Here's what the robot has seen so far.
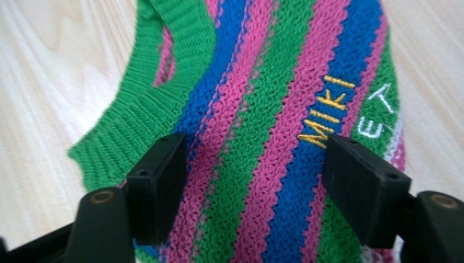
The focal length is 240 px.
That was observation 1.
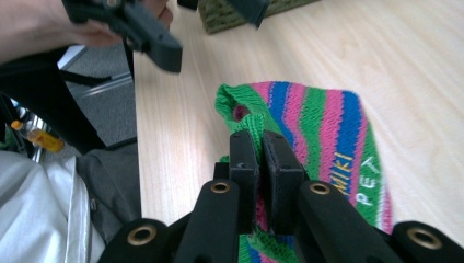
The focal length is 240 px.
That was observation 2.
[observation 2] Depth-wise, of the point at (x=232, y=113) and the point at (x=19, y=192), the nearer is the point at (x=232, y=113).
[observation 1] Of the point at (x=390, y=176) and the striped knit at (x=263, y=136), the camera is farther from the striped knit at (x=263, y=136).
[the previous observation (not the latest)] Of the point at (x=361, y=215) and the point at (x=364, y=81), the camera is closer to the point at (x=361, y=215).
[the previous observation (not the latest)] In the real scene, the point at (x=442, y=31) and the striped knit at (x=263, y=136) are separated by 5 inches, point to point.
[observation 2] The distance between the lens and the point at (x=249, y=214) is 3 inches.
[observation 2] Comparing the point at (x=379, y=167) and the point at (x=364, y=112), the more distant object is the point at (x=364, y=112).
